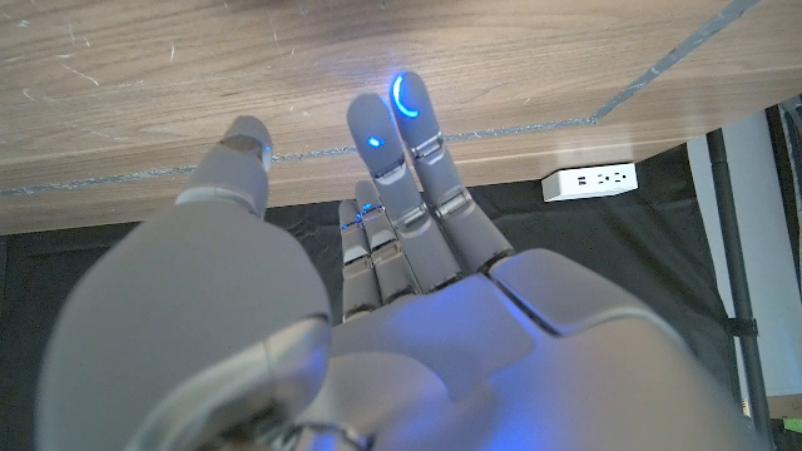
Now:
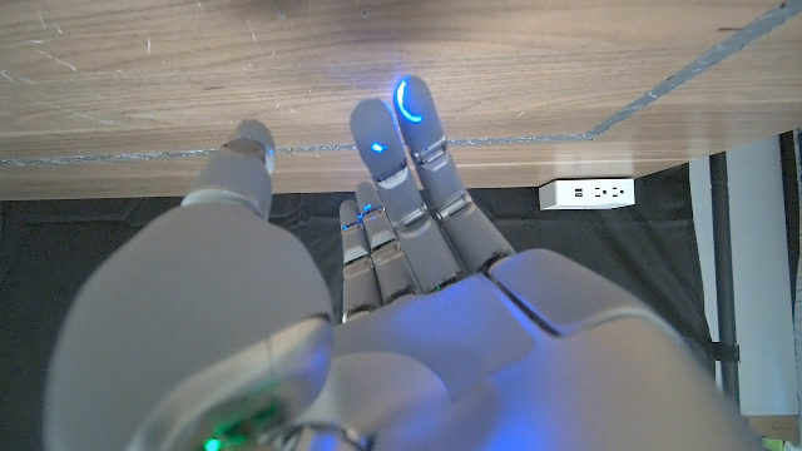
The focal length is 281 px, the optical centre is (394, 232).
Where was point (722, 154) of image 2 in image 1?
[719, 131]
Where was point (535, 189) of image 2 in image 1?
[538, 182]
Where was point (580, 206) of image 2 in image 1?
[584, 194]
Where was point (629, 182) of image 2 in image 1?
[630, 166]
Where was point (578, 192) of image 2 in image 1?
[581, 180]
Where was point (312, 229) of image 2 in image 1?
[319, 239]
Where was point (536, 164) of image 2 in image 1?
[540, 155]
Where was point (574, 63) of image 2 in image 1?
[581, 42]
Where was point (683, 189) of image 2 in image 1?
[684, 170]
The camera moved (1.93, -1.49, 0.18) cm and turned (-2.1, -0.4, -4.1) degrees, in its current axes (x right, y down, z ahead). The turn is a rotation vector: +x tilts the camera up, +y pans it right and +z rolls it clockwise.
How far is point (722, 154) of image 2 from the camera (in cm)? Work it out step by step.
Match in image 1: (719, 131)
Lens distortion: small, but non-square pixels can throw off triangulation
Depth by eye ≈ 45.5 cm
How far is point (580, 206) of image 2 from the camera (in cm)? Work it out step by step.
Match in image 1: (584, 194)
Lens distortion: small
Without the rotation = (584, 194) rotated by (2.1, 0.4, 4.1) degrees = (590, 197)
Shift in x = 590 - 580 = 10 px
Pixels from centre = 590 - 394 = 196 px
Depth = (focal length × move right - pixels from centre × move ahead) / shift = (281 × 1.93 - 196 × 0.18) / 10 = (542.33 - 35.28) / 10 = 507.05 / 10 = 50.7 cm
